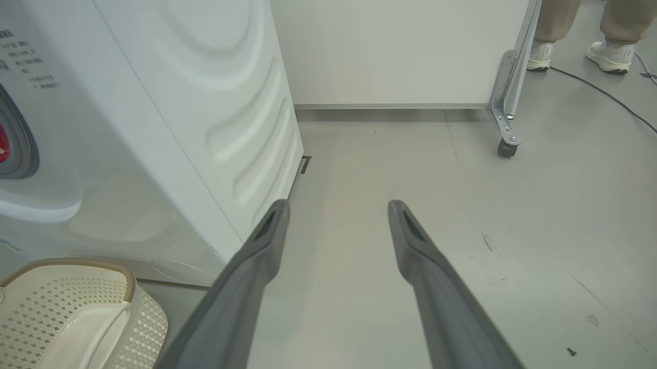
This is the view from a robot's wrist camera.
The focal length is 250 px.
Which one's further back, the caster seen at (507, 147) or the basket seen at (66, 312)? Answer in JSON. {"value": "caster"}
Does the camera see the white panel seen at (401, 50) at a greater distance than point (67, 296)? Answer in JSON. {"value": true}
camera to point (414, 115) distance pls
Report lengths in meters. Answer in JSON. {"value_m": 0.931}
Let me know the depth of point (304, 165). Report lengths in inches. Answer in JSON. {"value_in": 31.8}
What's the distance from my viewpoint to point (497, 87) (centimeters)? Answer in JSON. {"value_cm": 74.4}
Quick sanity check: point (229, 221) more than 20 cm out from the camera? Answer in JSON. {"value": true}
